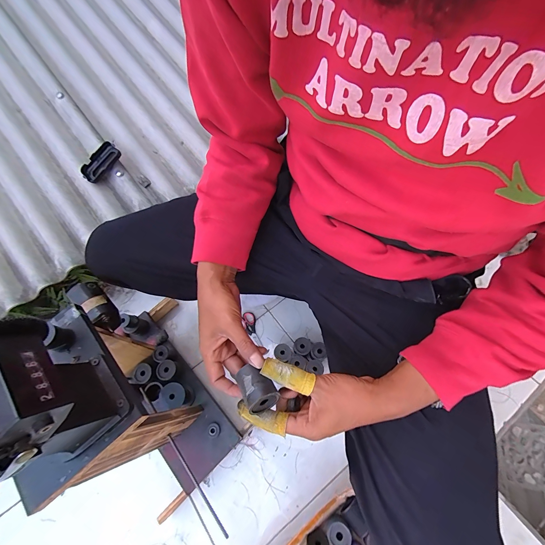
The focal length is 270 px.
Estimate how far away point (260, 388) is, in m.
0.333
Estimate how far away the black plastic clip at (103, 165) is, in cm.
69.2
